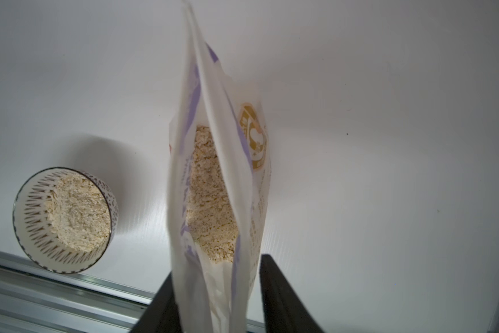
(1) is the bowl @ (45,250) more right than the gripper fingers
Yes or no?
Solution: no
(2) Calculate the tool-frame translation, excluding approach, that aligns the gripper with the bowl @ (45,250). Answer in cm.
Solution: left: 22.3 cm, down: 11.0 cm
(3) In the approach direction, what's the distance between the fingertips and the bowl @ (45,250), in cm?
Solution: 9.9 cm
